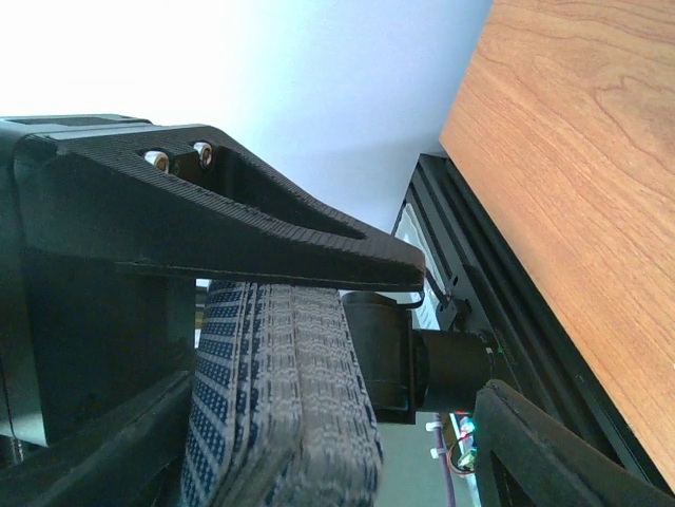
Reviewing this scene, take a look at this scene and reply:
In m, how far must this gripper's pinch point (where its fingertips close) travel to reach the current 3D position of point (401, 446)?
0.43

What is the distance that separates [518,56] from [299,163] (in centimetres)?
28.0

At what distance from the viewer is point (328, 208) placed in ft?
0.36

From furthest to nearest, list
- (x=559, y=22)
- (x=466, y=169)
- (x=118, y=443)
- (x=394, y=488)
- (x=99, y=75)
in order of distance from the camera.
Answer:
1. (x=394, y=488)
2. (x=99, y=75)
3. (x=466, y=169)
4. (x=559, y=22)
5. (x=118, y=443)

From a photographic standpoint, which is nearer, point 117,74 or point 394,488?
point 117,74

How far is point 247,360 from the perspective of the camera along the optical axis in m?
0.07

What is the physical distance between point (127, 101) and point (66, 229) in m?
0.46

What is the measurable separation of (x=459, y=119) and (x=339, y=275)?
1.288ft

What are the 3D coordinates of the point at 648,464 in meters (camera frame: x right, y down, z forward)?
(0.155, 0.106, 0.205)

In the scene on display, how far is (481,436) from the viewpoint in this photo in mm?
91

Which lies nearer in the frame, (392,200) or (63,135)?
(63,135)

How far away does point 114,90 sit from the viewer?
0.46m

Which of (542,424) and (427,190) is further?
(427,190)

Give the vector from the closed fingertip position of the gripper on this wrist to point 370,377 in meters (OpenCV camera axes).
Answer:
(0.020, 0.047, 0.171)

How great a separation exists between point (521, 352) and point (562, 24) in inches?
9.23

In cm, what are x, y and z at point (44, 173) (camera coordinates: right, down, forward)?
(-5.1, -1.4, 7.1)

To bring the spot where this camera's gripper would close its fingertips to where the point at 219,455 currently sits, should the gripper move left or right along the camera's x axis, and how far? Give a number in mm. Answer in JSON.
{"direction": "left", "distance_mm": 16}

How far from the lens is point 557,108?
0.934 feet

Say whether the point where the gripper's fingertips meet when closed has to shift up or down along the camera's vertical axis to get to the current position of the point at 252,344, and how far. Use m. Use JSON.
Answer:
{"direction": "up", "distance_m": 0.019}

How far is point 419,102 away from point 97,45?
14.01 inches

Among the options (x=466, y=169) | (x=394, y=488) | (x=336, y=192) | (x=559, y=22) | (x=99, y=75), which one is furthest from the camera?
(x=336, y=192)

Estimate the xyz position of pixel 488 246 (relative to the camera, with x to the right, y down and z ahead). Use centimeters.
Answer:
(13.7, -0.6, 37.5)

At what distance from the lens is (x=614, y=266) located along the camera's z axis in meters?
0.23

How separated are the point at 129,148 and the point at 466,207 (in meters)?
0.39

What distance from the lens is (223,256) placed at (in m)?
0.08

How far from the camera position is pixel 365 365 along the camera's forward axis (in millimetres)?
270

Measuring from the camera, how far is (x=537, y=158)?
300 mm
